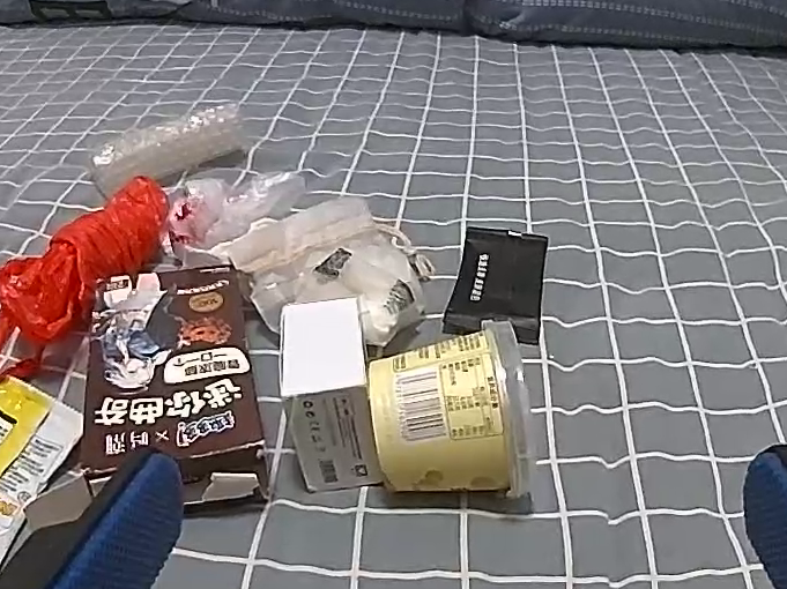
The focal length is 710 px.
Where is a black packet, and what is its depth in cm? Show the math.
Pixel: (496, 282)
Endpoints: (455, 279), (542, 290)
Size in pixels = sqrt((542 - 455)**2 + (290 - 279)**2) = 88 px
Actual size ~ 5.9 cm
Distance from the camera = focal length * actual size / size in pixels = 710 * 5.9 / 88 = 47.6 cm
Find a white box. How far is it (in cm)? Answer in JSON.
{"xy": [326, 388], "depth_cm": 30.7}
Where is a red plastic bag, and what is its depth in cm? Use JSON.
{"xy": [83, 261], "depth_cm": 39.9}
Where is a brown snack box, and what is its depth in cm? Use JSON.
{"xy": [176, 400], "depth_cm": 32.3}
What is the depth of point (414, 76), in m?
0.798
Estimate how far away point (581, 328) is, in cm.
45.1
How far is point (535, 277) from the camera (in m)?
0.481
